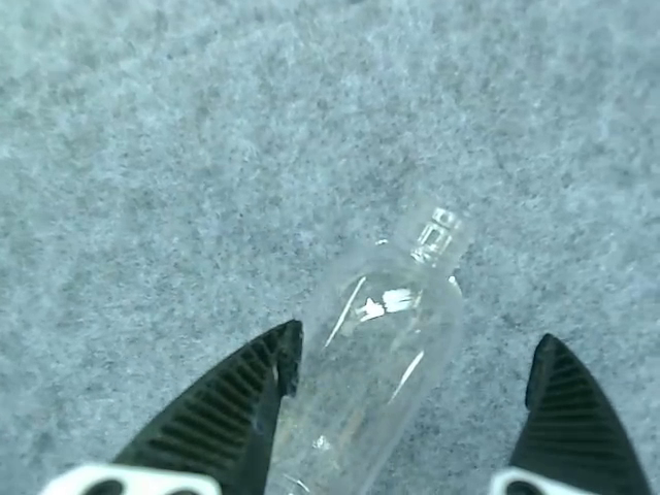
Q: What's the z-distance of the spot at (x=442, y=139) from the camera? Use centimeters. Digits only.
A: 13.8
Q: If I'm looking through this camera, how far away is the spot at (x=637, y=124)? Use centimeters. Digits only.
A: 14.1
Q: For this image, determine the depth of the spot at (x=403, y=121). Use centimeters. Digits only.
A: 13.6
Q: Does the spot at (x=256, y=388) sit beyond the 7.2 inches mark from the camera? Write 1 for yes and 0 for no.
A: 0
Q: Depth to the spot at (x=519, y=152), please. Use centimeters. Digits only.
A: 14.1
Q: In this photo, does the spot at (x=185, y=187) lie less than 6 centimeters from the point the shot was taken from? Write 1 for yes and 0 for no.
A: 0
